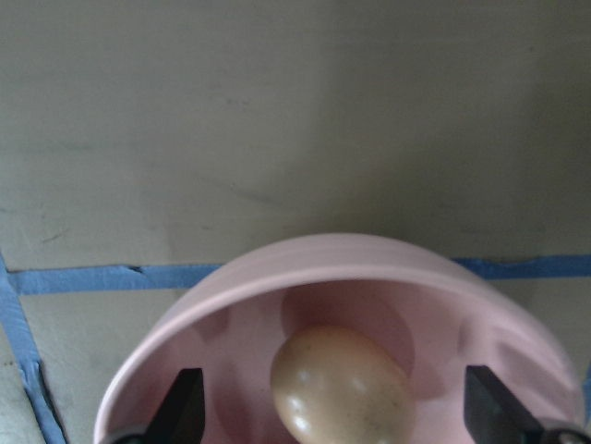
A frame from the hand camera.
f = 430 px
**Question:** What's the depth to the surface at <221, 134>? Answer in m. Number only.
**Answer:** 0.13

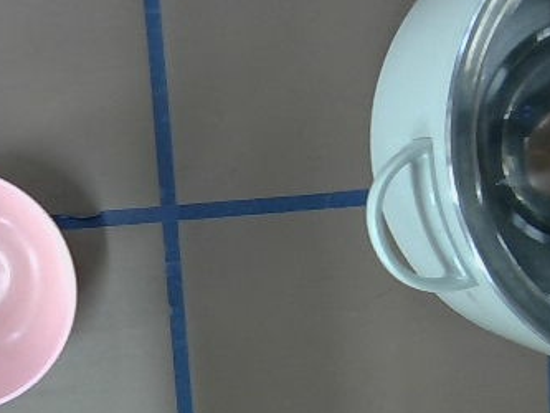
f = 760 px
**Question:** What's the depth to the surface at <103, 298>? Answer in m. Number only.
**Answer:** 0.46

